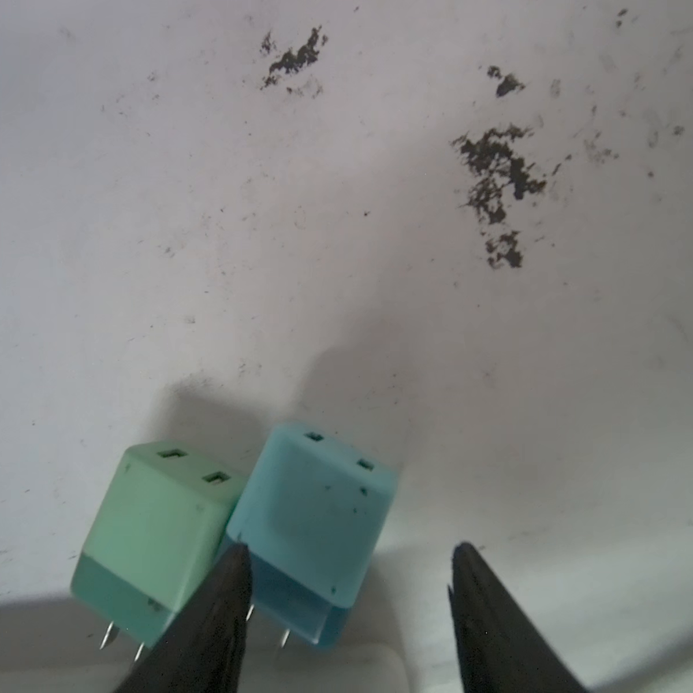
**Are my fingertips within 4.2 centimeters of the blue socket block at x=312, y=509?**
Yes.

